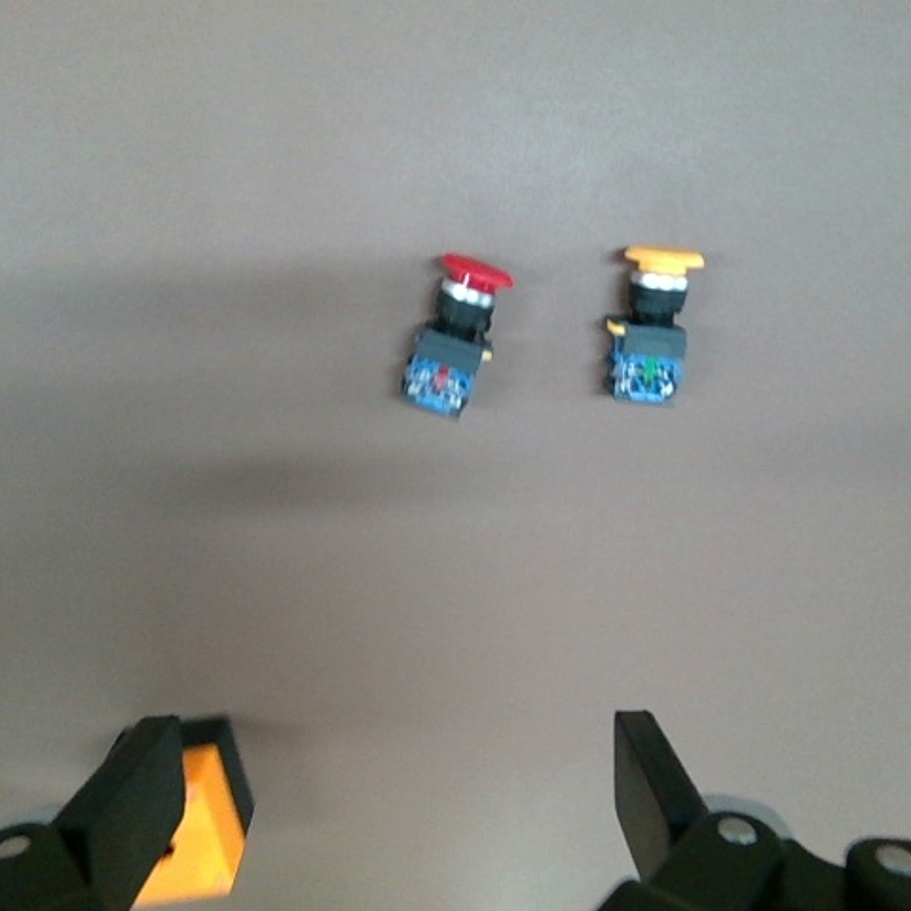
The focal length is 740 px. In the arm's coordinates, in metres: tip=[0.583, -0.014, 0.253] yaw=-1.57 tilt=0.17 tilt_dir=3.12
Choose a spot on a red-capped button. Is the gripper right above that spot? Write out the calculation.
Red-capped button: pixel (465, 270)
Going straight down, the gripper lands at: (423, 433)
Gap right in the image ≈ 0.024 m
Gap up in the image ≈ 0.089 m
Image right, in the arm's axes = (cos(yaw), sin(yaw)) = (cos(-1.57), sin(-1.57)) = (0.001, -1.000)
Image up, in the arm's axes = (-sin(yaw), cos(yaw)) = (1.000, 0.001)
Move = gap right × image right + gap up × image up = 0.024 × (0.001, -1.000) + 0.089 × (1.000, 0.001) = (0.089, -0.024) m
Target = tip + move = (0.583, -0.014) + (0.089, -0.024) = (0.672, -0.038) m
Distance to move = √(0.089² + (-0.024)²) = 0.092 m
Lined up (within 0.02 m)? 0.092 ≥ 0.02, so no
